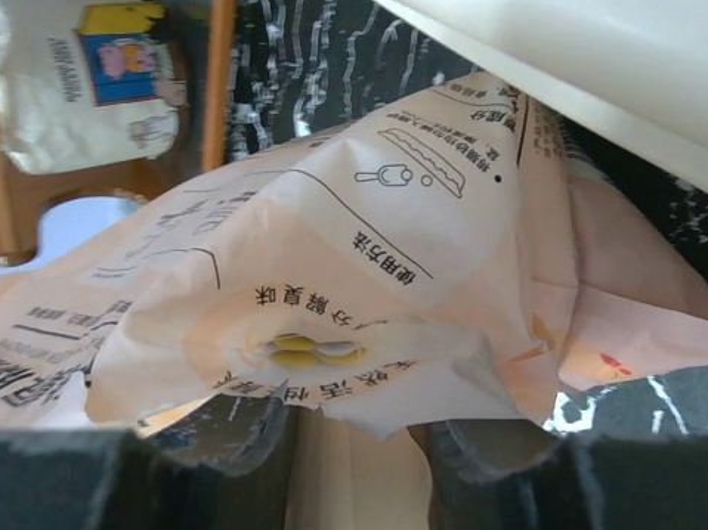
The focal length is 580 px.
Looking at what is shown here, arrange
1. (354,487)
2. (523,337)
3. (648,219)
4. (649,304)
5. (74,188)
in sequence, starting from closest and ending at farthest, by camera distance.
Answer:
1. (354,487)
2. (523,337)
3. (649,304)
4. (648,219)
5. (74,188)

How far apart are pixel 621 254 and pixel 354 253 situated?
102 millimetres

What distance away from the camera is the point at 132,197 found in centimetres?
51.4

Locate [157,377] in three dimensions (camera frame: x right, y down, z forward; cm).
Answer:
(-3.8, 2.2, 11.4)

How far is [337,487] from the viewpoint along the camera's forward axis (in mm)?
99

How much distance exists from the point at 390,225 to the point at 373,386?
3.6 cm

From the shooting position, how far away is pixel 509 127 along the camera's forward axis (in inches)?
5.65

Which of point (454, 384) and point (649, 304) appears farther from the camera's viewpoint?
point (649, 304)

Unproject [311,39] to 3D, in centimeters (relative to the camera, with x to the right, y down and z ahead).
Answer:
(-2.4, -13.0, 33.2)

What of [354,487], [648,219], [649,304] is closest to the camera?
[354,487]

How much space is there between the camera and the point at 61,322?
6.49 inches

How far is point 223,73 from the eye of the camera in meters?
0.387

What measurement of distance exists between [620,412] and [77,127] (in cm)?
37.4

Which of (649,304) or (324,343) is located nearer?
(324,343)

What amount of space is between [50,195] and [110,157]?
65 mm

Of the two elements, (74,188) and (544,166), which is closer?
(544,166)

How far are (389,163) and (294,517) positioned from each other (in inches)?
3.03

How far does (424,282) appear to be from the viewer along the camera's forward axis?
0.118 m

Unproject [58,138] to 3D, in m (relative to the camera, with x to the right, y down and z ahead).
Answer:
(-0.201, -0.087, 0.396)

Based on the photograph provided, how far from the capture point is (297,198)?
12.5cm

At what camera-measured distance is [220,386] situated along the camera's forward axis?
0.102 metres

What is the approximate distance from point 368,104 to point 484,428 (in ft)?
0.810

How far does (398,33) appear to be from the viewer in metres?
0.275
